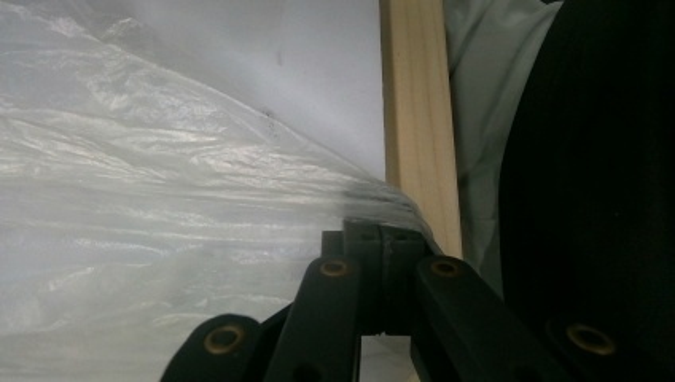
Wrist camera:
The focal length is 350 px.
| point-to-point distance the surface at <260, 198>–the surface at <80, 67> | 0.10 metres |
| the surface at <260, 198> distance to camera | 0.14 metres |
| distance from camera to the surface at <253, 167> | 0.14 metres |
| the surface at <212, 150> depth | 0.14 metres |
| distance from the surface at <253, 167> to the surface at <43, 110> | 0.10 metres |
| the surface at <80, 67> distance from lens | 0.15 metres |
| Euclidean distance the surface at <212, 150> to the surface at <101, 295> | 0.08 metres |
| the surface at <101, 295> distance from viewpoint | 0.15 metres |
